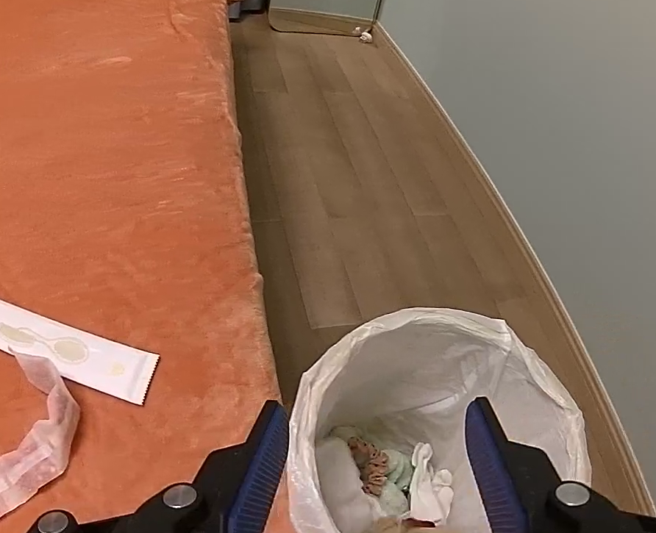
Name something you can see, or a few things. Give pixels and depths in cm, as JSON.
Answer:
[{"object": "trash bin", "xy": [550, 401], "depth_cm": 36.0}, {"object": "long white wrapper", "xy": [54, 344], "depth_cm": 32.2}, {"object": "wooden floor", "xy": [359, 166], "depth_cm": 130.5}, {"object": "bed", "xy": [43, 122], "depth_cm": 48.1}]

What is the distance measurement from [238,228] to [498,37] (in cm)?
110.5

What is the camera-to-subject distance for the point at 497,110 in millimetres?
1210

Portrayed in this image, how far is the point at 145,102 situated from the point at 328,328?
59.9 centimetres

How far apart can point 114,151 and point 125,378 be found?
27.7 centimetres

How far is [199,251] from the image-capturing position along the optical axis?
411mm

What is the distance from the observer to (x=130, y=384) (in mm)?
317

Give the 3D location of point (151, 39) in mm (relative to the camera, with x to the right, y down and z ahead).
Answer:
(-297, -372, 637)

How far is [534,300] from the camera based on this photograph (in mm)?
1108

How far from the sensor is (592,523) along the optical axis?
0.209 ft

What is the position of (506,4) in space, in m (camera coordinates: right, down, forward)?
(0.493, -0.774, 1.084)

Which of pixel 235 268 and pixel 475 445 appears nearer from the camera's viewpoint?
pixel 475 445

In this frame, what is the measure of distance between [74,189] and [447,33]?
1.38 m

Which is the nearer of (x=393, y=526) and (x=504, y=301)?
(x=393, y=526)

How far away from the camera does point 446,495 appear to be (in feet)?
1.51

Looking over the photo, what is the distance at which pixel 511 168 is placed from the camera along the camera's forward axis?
1.19 metres

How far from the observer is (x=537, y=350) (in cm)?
103.1
